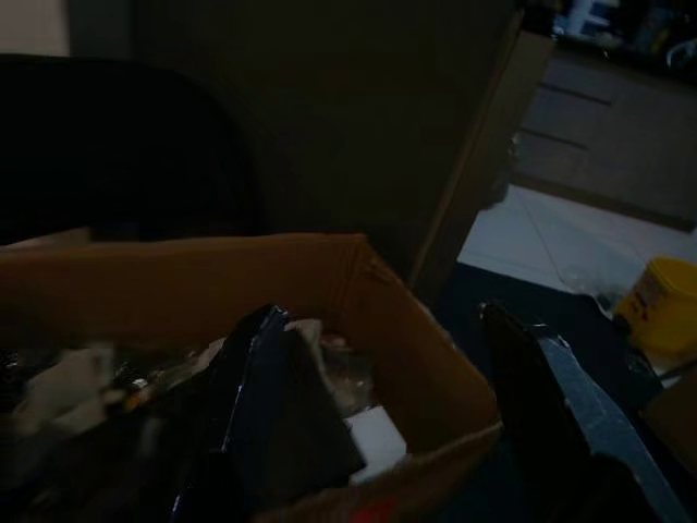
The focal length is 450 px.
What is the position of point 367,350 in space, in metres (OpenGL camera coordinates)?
(0.019, -0.130, -0.629)

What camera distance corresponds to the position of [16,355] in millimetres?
468

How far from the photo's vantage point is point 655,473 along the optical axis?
6.2 centimetres

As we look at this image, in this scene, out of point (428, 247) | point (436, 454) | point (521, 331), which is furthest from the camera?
point (428, 247)

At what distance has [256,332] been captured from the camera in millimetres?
92

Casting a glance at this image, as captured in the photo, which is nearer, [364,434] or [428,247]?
[364,434]

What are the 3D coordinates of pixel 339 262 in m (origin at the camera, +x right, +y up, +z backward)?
(-0.021, -0.006, -0.621)

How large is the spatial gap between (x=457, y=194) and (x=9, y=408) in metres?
0.593

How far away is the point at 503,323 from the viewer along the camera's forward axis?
0.322 feet

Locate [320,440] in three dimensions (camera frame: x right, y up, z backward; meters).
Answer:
(-0.027, -0.150, -0.364)

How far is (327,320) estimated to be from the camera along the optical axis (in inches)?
26.33

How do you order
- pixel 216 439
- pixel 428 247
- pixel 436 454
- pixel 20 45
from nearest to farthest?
1. pixel 216 439
2. pixel 436 454
3. pixel 20 45
4. pixel 428 247

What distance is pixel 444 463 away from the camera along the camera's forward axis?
1.277 ft

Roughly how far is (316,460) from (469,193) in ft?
1.470

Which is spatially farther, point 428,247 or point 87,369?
point 428,247

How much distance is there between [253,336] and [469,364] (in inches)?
16.38

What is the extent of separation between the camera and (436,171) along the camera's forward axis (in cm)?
65.1

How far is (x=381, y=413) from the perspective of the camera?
47.7cm

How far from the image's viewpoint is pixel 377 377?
24.12 inches

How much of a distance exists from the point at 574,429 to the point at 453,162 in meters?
0.605

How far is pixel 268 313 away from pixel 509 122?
1.908 feet

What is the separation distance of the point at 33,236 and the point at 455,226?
542 millimetres
